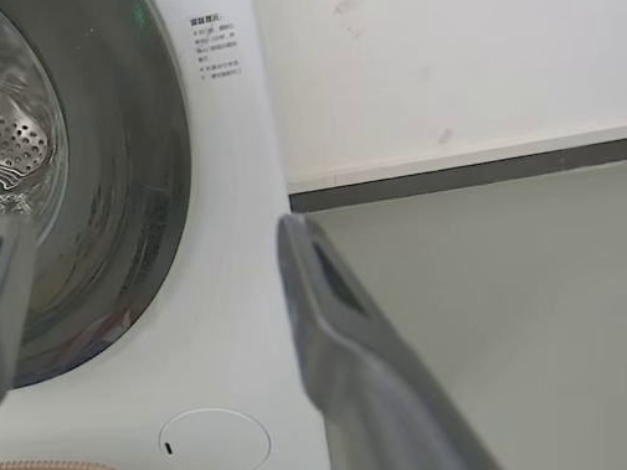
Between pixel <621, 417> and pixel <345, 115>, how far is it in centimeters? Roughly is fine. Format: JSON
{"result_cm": 60}

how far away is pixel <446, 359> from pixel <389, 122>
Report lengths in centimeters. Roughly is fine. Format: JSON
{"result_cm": 45}

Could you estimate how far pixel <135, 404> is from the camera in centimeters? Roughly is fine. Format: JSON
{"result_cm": 60}

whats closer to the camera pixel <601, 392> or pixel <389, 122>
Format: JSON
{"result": "pixel <601, 392>"}

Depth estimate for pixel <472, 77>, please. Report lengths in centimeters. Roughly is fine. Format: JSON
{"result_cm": 110}

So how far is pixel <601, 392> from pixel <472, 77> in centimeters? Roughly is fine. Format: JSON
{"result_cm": 54}

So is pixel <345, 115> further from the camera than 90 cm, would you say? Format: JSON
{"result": true}

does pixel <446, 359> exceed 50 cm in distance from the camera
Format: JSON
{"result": true}

